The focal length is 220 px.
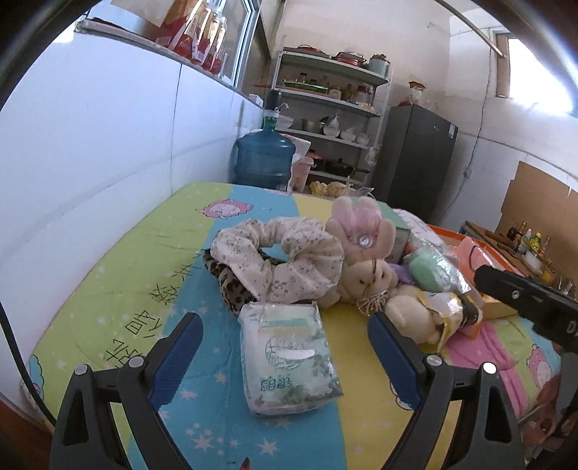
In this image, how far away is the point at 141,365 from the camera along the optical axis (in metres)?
0.060

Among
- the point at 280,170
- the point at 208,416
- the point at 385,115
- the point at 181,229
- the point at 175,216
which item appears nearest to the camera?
the point at 208,416

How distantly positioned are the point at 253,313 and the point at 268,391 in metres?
0.052

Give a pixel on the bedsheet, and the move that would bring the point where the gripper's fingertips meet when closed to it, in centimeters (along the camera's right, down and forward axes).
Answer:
(145,267), offset (-14.8, -1.9, 6.8)

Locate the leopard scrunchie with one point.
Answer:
[231, 285]

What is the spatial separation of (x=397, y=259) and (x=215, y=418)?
0.243 metres

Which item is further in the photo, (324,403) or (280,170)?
(280,170)

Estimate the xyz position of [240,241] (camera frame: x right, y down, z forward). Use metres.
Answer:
(-0.037, -0.009, 0.174)

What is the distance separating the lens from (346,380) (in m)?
0.137

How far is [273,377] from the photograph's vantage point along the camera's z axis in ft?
0.360

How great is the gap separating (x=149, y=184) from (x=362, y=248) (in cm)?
32.2

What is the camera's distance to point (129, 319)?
143 mm

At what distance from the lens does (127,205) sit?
9.58 inches

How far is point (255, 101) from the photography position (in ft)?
3.686

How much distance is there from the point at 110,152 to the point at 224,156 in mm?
609

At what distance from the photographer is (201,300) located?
7.07 inches

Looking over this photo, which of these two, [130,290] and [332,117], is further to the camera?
[332,117]

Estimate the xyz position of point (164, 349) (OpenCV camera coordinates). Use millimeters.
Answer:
(-48, 38, 72)

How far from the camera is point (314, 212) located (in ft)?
1.273
